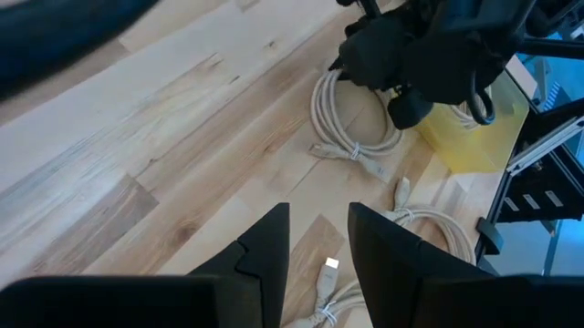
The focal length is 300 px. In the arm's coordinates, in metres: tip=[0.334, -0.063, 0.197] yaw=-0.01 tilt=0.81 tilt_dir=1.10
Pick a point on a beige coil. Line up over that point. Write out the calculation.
Beige coil: pixel (346, 137)
Where the gripper would land: (214, 253)
Gap right in the image: about 0.156 m
Gap up in the image: about 0.154 m
Image right, in the arm's axes = (cos(yaw), sin(yaw)) = (cos(-0.01), sin(-0.01)) = (1.000, -0.010)
Image up, in the arm's axes = (-sin(yaw), cos(yaw)) = (0.010, 1.000)
Move = gap right * image right + gap up * image up = 0.156 * (1.000, -0.010) + 0.154 * (0.010, 1.000) = (0.158, 0.152) m
New position = tip + move = (0.334, -0.063) + (0.158, 0.152) = (0.492, 0.089) m
Distance to move = sqrt(0.158^2 + 0.152^2) = 0.219 m
Already lined up (within 0.02 m)? 0.219 >= 0.02, so no
